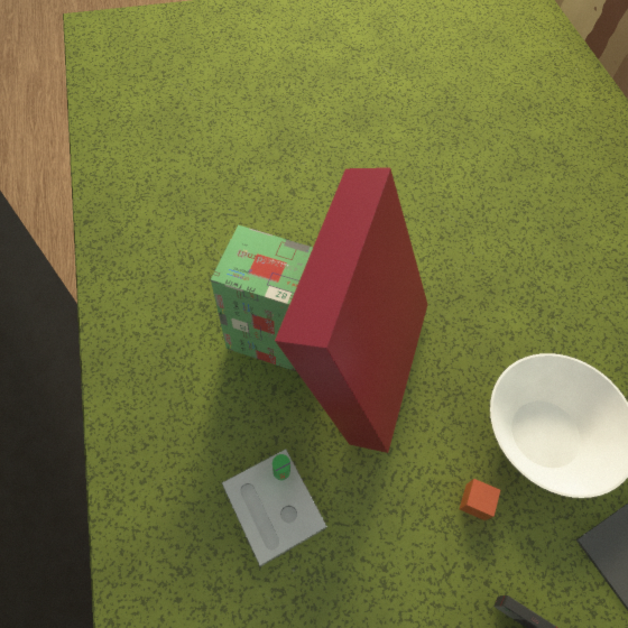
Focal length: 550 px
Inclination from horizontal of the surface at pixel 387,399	68 deg
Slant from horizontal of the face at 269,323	90 deg
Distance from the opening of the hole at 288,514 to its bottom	0.007 metres
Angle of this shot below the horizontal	61 deg
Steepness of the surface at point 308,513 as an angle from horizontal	0 deg
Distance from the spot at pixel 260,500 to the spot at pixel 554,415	0.310 metres
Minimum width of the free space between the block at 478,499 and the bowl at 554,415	0.026 metres
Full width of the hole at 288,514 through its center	0.015 metres
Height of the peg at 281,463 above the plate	0.033 metres
